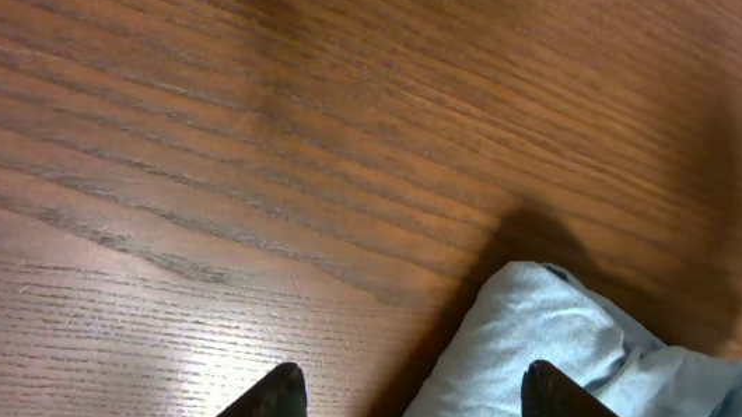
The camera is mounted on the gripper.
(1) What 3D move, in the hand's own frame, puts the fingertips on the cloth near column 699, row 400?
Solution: 15.2 centimeters to the right / 11.8 centimeters down / 10.4 centimeters forward
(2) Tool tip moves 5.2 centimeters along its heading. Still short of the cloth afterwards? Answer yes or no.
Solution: yes
